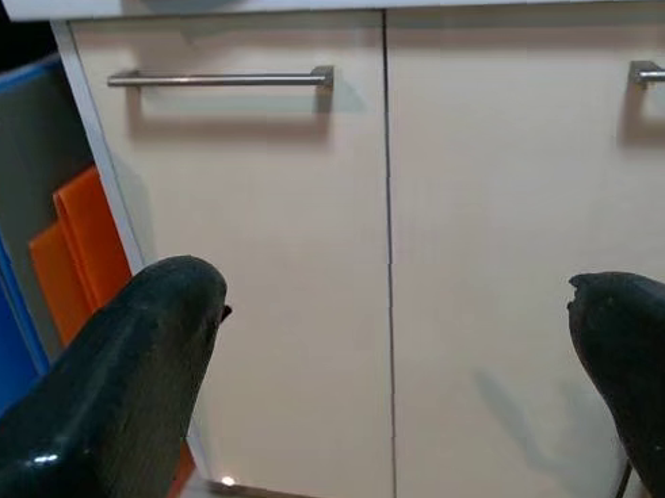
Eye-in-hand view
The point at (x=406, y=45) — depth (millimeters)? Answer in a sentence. Relative to the camera, the point at (x=406, y=45) sits at a depth of 409 millimeters.
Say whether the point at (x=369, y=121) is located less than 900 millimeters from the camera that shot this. yes
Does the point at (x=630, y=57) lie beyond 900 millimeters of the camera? no
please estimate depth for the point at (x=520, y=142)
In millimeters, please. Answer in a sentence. From the viewpoint of this photo, the point at (x=520, y=142) is 432 millimeters away.
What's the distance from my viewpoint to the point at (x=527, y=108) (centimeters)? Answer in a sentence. Along the camera's viewing axis, the point at (x=527, y=108) is 41.6 centimeters out.
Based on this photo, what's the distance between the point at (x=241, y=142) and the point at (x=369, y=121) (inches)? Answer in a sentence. The direct distance between the point at (x=241, y=142) and the point at (x=369, y=121) works out to 4.5 inches.
